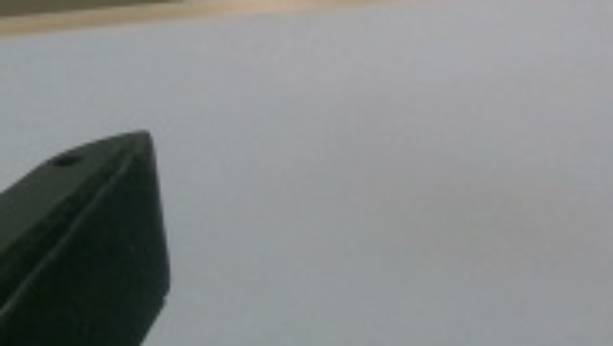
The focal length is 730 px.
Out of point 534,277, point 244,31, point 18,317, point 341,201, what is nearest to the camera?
point 18,317

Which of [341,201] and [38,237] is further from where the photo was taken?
[341,201]

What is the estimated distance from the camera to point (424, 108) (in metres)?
0.340

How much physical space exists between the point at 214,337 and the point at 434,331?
0.213 ft

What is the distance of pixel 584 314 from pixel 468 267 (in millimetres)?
41

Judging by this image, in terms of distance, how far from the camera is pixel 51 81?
374 millimetres

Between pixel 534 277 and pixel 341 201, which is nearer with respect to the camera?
pixel 534 277

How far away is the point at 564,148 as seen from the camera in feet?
0.997

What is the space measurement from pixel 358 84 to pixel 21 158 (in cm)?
15.2

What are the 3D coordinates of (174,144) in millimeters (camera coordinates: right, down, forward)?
(-54, -13, 319)

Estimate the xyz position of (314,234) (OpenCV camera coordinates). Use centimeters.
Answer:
(0.4, 2.1, 26.3)

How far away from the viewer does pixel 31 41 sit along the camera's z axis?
1.365 ft

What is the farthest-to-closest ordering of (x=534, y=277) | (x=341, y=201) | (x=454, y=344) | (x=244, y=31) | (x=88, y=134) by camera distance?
(x=244, y=31) > (x=88, y=134) > (x=341, y=201) > (x=534, y=277) > (x=454, y=344)

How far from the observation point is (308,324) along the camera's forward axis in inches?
8.88

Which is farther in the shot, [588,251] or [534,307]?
[588,251]

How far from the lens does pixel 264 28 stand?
0.426m

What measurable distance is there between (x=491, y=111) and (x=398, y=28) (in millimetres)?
112

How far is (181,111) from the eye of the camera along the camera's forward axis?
13.51 inches

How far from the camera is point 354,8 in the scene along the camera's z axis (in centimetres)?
45.2

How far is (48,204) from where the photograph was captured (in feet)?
0.252

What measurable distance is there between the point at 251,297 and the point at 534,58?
227 mm

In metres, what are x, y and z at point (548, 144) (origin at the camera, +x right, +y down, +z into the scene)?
(0.106, -0.012, 0.306)

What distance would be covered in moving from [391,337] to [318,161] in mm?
103
